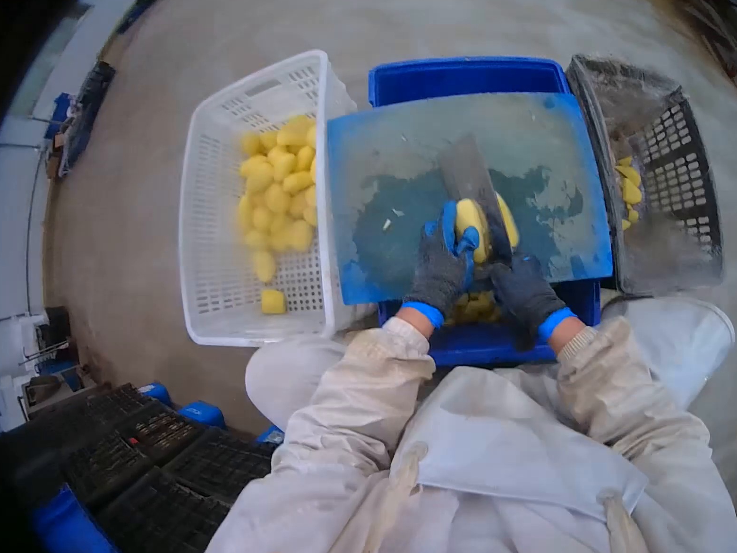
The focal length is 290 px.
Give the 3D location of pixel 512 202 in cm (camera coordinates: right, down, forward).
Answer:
(22.2, -12.0, 40.6)

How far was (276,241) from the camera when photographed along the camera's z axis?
2.767ft

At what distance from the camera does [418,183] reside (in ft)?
1.477

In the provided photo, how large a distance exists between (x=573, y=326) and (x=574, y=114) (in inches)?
15.44

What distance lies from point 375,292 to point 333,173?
21.8 centimetres

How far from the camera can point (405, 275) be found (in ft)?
1.516

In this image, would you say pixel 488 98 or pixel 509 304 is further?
pixel 488 98

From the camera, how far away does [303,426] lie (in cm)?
27.2

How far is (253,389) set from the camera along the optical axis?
39.7cm

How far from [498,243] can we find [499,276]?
0.178 feet

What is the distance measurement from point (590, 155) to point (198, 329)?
90.2 cm

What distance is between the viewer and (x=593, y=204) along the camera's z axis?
36.7cm

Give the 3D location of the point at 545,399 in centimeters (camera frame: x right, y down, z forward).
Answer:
(25.3, 17.9, 33.8)

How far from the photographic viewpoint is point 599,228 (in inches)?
14.38

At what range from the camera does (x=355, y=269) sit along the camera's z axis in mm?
480

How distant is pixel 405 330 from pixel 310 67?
59.9 cm

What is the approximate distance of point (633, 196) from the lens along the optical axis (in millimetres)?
547

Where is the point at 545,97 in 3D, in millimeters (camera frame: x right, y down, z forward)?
(301, -334, 380)

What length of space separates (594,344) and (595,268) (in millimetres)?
218
